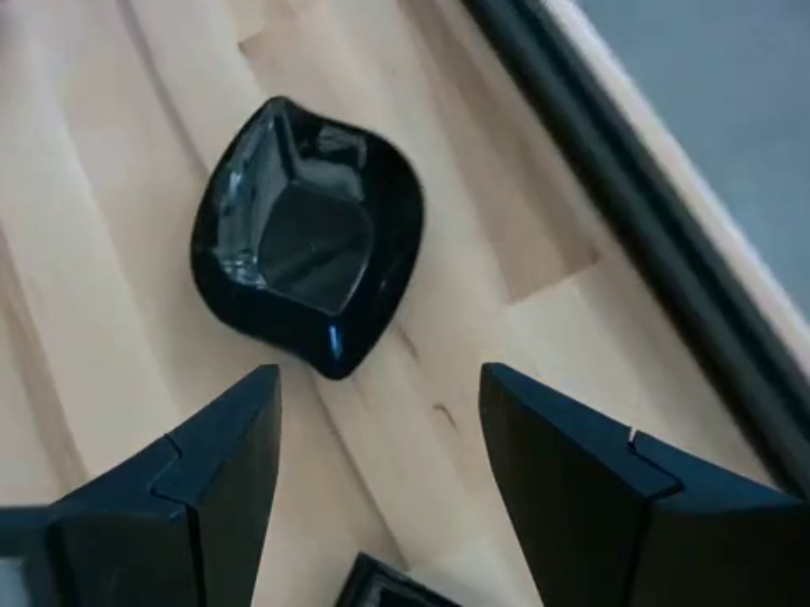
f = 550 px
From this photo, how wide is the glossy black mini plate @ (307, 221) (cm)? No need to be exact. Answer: About 8cm
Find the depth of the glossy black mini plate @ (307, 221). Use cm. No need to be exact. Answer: About 22cm
